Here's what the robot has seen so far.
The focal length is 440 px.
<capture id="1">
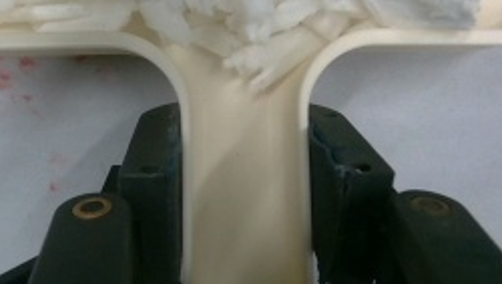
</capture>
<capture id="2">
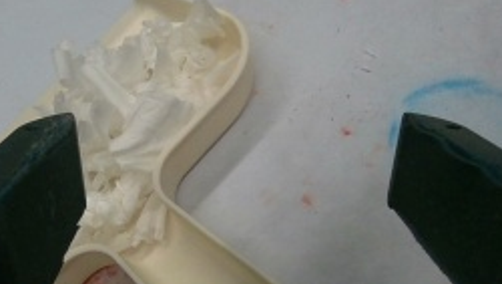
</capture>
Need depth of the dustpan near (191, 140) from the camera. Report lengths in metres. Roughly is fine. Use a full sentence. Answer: Measured from the camera, the dustpan near (191, 140) is 0.15 m away.
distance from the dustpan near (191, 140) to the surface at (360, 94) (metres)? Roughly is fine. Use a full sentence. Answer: The dustpan near (191, 140) and the surface at (360, 94) sit about 0.06 m from each other.
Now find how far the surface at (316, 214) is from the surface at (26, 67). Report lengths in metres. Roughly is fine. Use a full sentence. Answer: The estimated distance from the surface at (316, 214) to the surface at (26, 67) is 0.18 m.
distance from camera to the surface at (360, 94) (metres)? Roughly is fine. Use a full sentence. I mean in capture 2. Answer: By my estimate, the surface at (360, 94) is 0.17 m from the camera.
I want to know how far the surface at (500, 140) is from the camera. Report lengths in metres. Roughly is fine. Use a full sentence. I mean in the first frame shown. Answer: The camera sees the surface at (500, 140) at a depth of 0.12 m.
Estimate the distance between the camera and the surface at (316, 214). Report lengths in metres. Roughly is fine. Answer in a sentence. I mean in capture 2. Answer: The camera's distance to the surface at (316, 214) comes out to 0.14 m.
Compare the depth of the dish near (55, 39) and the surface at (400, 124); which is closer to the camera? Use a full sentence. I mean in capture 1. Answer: Of the dish near (55, 39) and the surface at (400, 124), the camera is closer to the dish near (55, 39).
